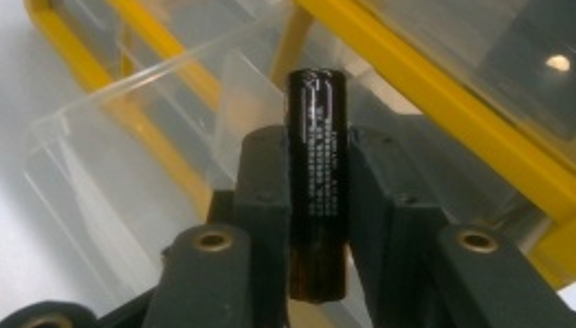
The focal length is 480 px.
Euclidean point (x=60, y=260)–the battery @ (x=317, y=183) = 26 centimeters.
camera range to the battery @ (x=317, y=183) = 9 centimeters.
deeper of point (x=229, y=25) and point (x=247, y=177) = Point (x=229, y=25).
farther from camera (point (x=566, y=225) vs point (x=300, y=234)) = Point (x=566, y=225).
farther target (point (x=473, y=274), point (x=150, y=245)) = Point (x=150, y=245).
line length point (x=229, y=25) to point (x=150, y=245) = 17 centimeters.
point (x=60, y=260) depth estimate = 30 centimeters.
